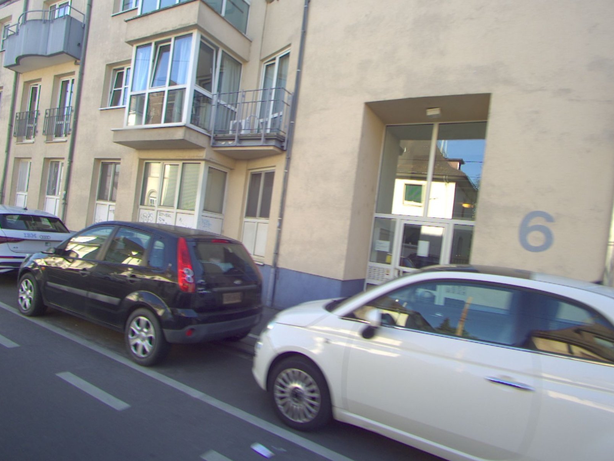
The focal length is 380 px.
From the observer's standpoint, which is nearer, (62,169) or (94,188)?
(94,188)

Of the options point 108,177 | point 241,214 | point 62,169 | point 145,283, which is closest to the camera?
point 145,283

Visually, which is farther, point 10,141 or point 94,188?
point 10,141

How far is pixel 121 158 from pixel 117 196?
39.6 inches

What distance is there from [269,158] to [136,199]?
4.05 m

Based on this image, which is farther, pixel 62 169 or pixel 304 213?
pixel 62 169

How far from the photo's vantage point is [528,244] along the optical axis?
5814 millimetres

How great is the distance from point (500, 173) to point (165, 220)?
758 centimetres

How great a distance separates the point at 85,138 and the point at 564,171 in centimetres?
1219

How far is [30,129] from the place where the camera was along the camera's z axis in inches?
516

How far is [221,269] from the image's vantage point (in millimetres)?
4366

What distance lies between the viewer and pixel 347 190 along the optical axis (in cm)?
723

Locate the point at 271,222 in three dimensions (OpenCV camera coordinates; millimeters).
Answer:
(-812, -181, 8542)

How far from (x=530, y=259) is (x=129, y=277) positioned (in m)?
5.60

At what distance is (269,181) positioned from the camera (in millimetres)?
8903

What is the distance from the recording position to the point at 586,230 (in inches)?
222

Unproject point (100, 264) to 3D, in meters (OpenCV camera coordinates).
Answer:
(-2.51, 0.40, 4.51)

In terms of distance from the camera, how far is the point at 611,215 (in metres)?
5.55

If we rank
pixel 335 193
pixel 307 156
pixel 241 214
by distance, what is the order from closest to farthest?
1. pixel 335 193
2. pixel 307 156
3. pixel 241 214

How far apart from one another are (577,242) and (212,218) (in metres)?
7.44

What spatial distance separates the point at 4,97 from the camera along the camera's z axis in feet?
47.3

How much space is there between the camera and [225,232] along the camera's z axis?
9.85 m

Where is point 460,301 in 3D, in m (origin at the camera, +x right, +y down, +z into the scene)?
(1.13, 0.50, 2.81)
